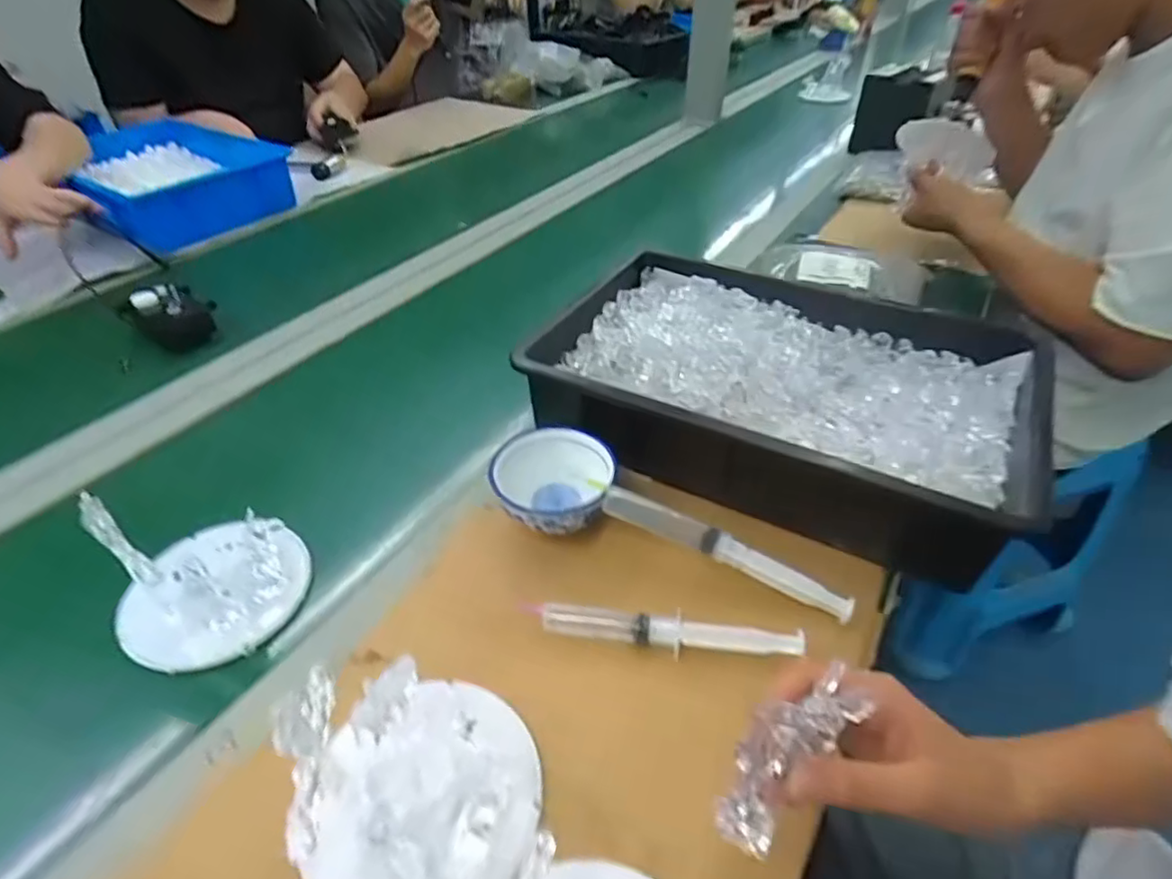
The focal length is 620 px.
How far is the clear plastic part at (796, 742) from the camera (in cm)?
27.0
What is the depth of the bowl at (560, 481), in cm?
50.6
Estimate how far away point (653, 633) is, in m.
0.416
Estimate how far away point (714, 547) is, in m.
0.449
